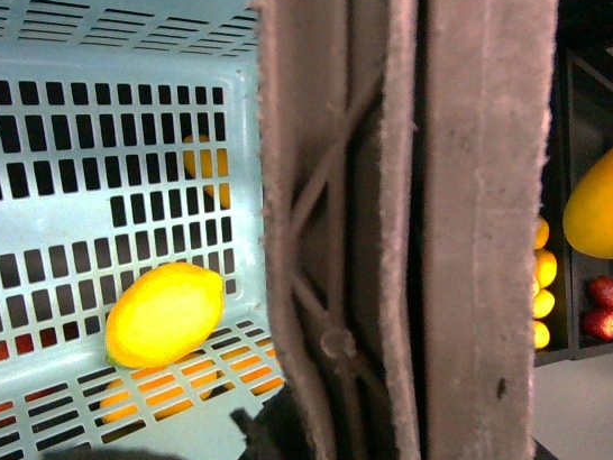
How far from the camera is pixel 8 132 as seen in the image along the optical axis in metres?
0.273

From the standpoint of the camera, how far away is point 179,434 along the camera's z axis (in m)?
0.251

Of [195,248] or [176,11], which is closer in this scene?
[176,11]

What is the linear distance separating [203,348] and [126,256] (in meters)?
0.086

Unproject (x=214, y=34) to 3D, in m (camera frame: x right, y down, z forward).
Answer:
(-0.053, -0.114, 0.264)

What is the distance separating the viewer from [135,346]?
292 millimetres

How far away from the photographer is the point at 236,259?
1.206 ft

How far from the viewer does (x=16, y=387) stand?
0.292 meters

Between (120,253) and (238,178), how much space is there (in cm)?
10.3

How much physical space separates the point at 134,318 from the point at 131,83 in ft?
0.504

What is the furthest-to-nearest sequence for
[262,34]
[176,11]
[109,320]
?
1. [109,320]
2. [176,11]
3. [262,34]

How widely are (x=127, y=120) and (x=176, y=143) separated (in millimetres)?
35

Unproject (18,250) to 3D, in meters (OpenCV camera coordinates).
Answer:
(-0.178, 0.013, 0.283)

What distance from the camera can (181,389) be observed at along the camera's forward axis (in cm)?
28.9

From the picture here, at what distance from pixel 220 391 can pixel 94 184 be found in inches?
6.27

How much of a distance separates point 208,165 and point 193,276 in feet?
0.285

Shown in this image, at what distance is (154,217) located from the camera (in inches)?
12.92

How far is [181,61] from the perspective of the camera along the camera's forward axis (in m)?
0.313

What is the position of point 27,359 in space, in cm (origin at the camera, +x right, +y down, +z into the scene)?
(-18.4, 8.6, 29.9)

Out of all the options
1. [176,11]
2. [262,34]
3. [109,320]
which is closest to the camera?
[262,34]

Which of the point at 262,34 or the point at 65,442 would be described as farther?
the point at 65,442

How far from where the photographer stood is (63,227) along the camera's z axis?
11.57 inches

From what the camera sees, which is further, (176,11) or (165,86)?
(165,86)
